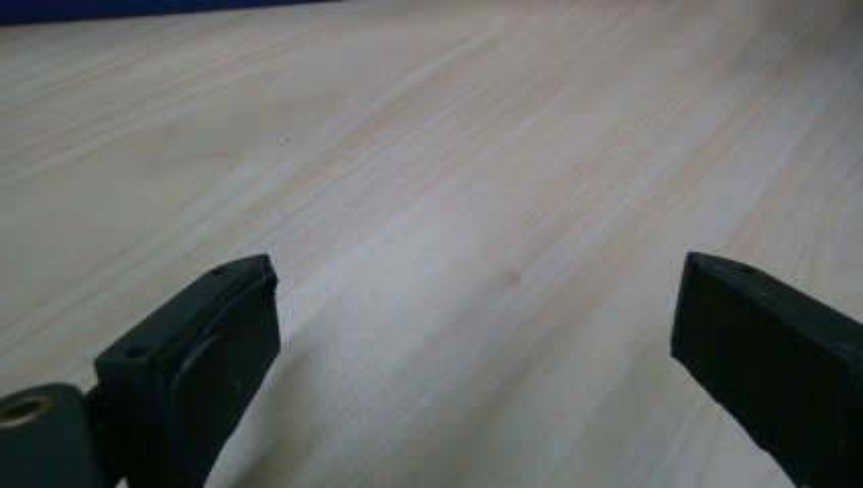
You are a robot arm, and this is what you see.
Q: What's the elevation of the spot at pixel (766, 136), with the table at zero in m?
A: 0.000
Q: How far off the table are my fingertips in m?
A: 0.019
